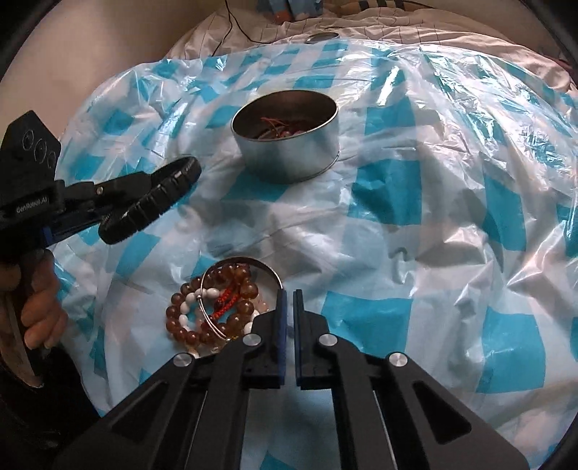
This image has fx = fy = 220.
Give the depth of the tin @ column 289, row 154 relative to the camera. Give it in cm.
16.5 centimeters

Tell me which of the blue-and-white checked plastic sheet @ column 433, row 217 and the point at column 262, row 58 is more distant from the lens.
The point at column 262, row 58

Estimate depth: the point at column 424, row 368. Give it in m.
0.078 meters

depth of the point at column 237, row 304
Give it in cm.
14.1 centimeters

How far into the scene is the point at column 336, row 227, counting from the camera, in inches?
6.0 inches

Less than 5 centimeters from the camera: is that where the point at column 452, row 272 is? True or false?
False

